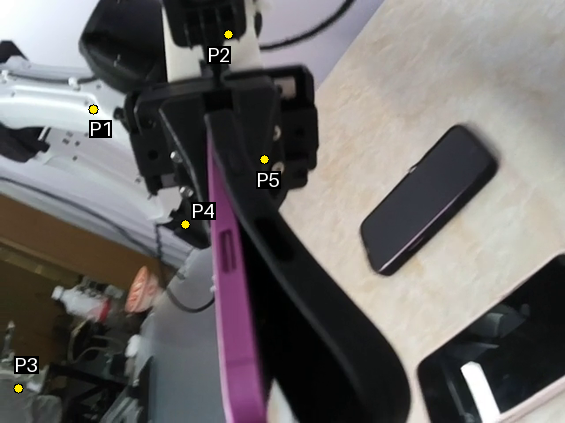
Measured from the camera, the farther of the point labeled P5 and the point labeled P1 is the point labeled P1.
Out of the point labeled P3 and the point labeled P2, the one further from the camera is the point labeled P3.
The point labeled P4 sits 61.5 centimetres from the camera.
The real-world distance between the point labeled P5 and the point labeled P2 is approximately 6.0 centimetres.
